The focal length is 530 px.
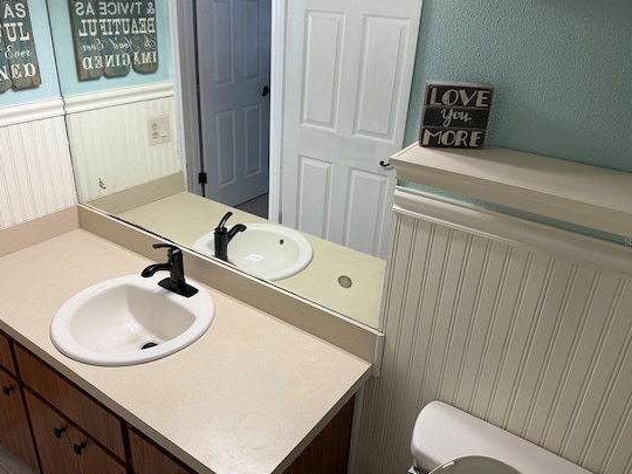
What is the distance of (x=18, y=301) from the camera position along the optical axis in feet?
4.95

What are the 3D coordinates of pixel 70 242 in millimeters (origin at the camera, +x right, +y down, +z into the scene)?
(-863, 21, 1833)

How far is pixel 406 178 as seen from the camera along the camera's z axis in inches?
40.8

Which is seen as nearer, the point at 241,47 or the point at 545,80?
the point at 545,80

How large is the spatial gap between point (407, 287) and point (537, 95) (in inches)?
18.4

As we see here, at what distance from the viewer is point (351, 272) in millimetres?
1421

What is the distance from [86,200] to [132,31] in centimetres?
62

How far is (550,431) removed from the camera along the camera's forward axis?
1147 mm

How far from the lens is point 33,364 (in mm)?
1443

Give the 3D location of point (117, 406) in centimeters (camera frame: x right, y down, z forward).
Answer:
(-45, 38, 118)

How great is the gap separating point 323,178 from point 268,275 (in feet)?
1.07

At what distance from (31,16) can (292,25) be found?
0.89 metres

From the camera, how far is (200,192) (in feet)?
5.70

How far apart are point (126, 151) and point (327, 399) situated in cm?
116

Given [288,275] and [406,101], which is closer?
[406,101]

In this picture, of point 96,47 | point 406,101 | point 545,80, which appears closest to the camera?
point 545,80

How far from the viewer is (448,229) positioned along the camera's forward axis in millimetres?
1092

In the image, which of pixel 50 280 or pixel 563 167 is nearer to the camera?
pixel 563 167

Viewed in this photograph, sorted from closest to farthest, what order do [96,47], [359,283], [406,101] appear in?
[406,101] → [359,283] → [96,47]

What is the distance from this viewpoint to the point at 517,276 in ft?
3.46

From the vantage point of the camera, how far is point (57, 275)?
1641mm

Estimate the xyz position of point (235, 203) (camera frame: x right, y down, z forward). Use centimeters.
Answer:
(-25, -11, 164)

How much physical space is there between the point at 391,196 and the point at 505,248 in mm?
336
